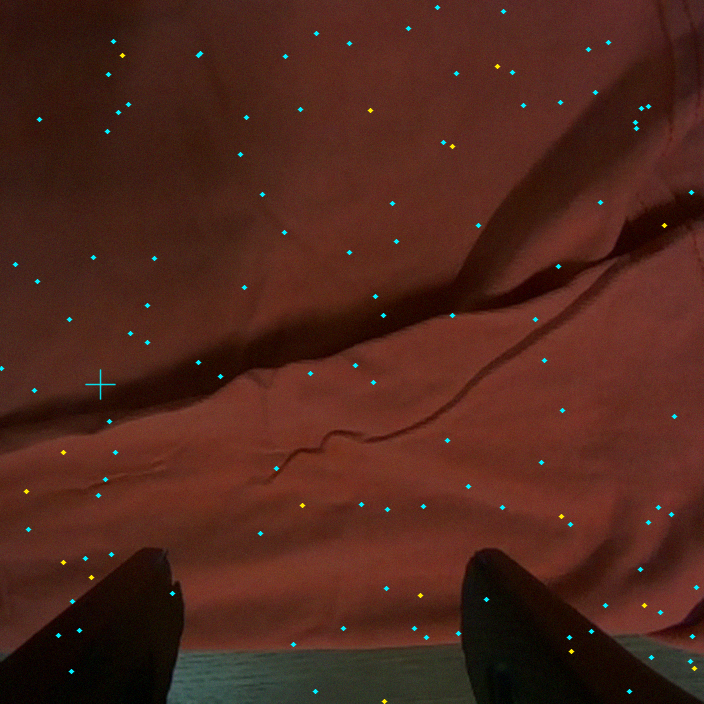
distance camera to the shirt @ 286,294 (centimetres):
23.6
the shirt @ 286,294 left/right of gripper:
left
